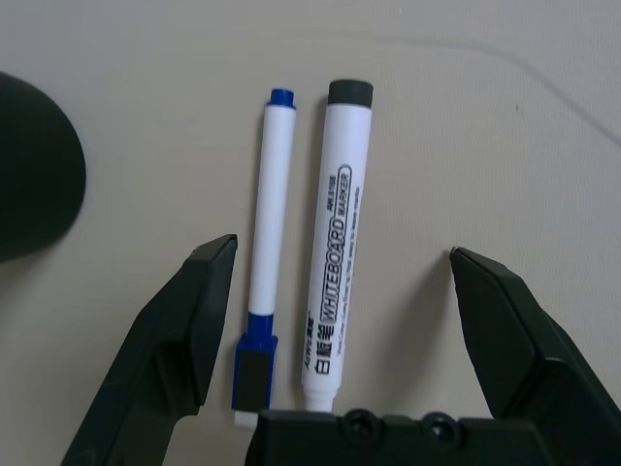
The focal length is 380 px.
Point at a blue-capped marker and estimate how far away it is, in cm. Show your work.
Location: (255, 353)
Edge pixels: (247, 426), (285, 89)
Size in pixels = √((285 - 247)² + (426 - 89)²) = 339 px
Real size ≈ 12.2 cm
Distance = focal length · real size / size in pixels = 380 · 12.2 / 339 = 13.7 cm
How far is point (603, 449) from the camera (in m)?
0.07
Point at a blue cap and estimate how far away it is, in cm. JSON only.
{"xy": [281, 97], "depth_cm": 12.5}
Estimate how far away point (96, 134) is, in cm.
13.5
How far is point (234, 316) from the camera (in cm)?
14.6
